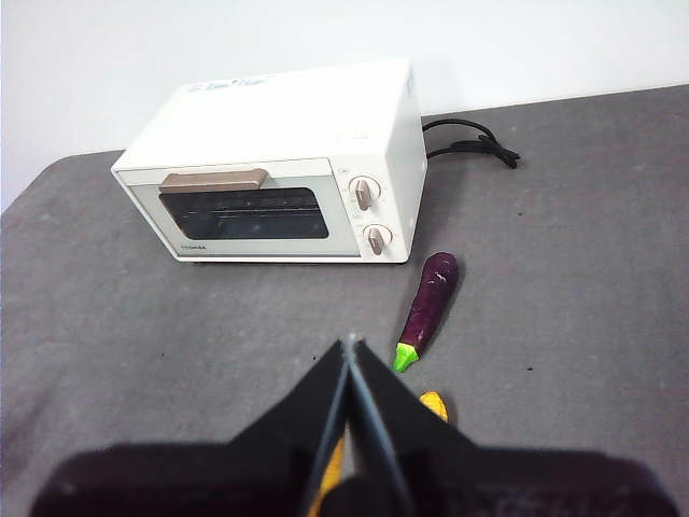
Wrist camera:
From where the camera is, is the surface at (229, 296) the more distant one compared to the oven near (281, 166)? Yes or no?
yes
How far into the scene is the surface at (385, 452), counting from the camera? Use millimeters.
81 millimeters.
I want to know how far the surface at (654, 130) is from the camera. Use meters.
Approximately 0.736 meters.
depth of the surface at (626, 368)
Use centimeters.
I'd say 50.0 centimeters.
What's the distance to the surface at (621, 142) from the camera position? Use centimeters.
Looks like 73.3 centimeters.
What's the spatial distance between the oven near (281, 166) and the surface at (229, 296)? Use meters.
Just about 0.236 meters.
